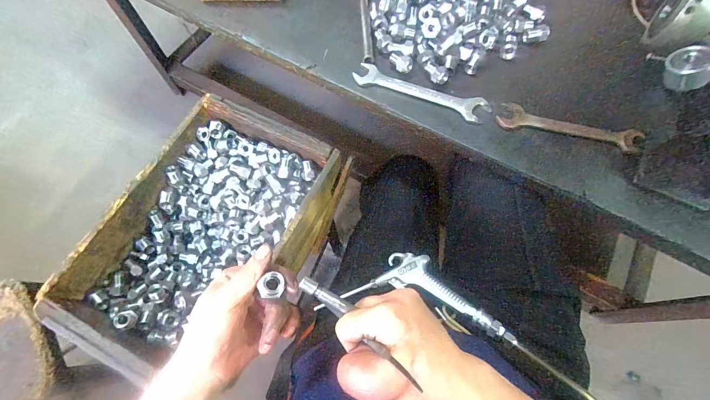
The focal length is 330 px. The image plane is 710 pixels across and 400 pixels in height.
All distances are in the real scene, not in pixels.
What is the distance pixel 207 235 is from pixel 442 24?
0.452 metres

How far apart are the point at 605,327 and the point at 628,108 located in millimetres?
708

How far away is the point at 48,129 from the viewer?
1239 millimetres

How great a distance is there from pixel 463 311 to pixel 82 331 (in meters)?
0.445

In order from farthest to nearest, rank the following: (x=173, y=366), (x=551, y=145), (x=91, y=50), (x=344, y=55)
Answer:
(x=91, y=50), (x=344, y=55), (x=551, y=145), (x=173, y=366)

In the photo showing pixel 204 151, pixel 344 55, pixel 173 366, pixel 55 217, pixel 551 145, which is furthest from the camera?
pixel 55 217

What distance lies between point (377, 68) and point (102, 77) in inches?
49.12

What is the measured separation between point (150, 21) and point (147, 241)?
779mm

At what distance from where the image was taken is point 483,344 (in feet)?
1.273

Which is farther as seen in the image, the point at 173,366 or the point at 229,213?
the point at 229,213

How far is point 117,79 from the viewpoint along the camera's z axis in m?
1.217

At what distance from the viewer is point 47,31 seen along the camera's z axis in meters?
1.105

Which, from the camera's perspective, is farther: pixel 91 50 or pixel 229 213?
pixel 91 50

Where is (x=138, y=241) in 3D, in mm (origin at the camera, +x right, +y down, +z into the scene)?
(-320, 61, 485)

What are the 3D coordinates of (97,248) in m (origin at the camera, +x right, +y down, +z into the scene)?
(-0.342, 0.064, 0.436)

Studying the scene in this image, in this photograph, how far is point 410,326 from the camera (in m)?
0.229

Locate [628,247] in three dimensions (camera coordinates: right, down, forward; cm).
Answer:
(68.7, 12.0, 82.6)

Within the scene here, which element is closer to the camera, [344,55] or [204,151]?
[344,55]

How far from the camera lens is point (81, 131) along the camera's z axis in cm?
128.0

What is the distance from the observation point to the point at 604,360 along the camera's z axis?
865 millimetres

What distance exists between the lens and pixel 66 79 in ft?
3.838

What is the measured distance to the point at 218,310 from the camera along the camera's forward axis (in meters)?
0.268

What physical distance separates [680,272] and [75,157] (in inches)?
77.30
